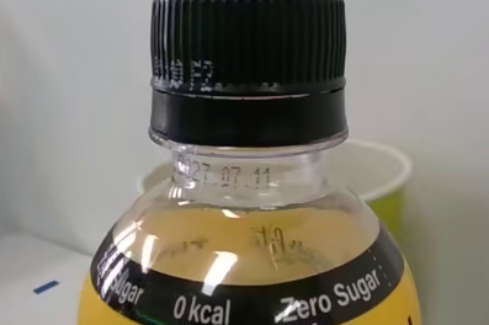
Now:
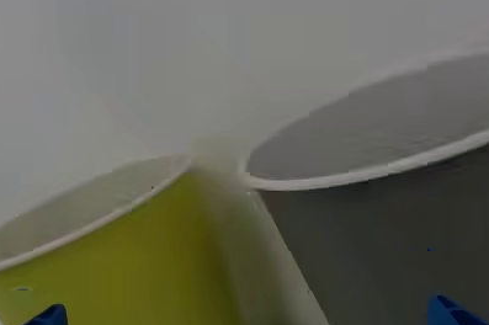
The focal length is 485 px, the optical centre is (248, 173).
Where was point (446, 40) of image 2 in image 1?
out of view
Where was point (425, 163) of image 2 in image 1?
out of view
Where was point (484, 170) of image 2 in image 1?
out of view
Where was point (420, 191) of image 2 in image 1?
out of view
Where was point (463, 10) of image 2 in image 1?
out of view
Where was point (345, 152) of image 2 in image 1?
out of view
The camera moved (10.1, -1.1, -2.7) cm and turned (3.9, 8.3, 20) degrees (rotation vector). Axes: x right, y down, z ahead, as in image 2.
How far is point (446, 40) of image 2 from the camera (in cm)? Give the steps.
In image 1: out of view, so can't triangulate
Depth by eye ≈ 35.2 cm
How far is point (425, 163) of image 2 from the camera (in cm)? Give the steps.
In image 1: out of view, so can't triangulate
Depth by eye ≈ 20.3 cm
